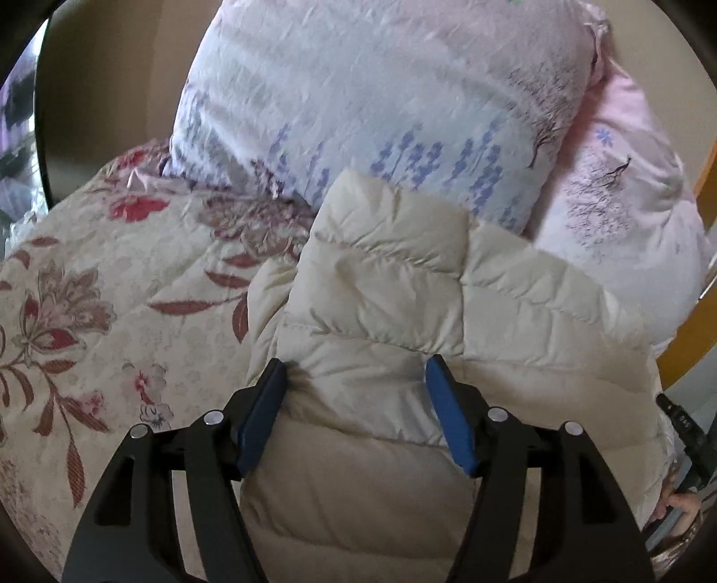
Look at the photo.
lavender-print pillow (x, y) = (381, 103)
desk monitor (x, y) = desk monitor not visible
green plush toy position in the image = green plush toy not visible
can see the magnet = nope
